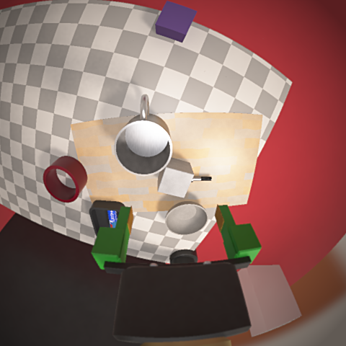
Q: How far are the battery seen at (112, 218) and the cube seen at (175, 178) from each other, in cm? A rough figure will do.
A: Roughly 19 cm.
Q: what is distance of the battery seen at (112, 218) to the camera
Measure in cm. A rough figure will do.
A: Roughly 37 cm.
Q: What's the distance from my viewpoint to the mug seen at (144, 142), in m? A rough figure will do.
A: That's 0.31 m.
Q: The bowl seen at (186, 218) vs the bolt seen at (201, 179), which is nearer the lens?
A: The bolt.
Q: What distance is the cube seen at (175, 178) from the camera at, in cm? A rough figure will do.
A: Maybe 30 cm.
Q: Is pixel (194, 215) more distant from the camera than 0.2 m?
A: Yep
